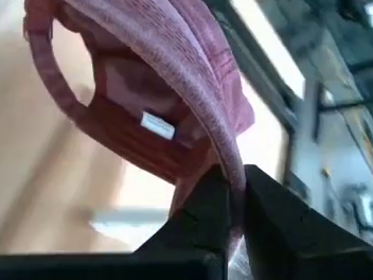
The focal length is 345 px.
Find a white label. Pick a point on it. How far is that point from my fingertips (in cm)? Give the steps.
Where the fingertips would meet: pixel (237, 177), depth ≈ 10.9 cm
White label: pixel (157, 124), depth ≈ 13.6 cm
Ahead = object depth − fingertip depth = 13.6 − 10.9 = 2.7 cm
Right of the fingertips ≈ -2.9 cm
Down from the fingertips ≈ -1.6 cm
Straight-line distance = √(ahead² + right² + down²) = √(2.7² + (-2.9)² + (-1.6)²) = 4.3 cm
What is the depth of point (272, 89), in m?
0.659
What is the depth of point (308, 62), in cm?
350.0
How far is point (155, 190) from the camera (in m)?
0.381
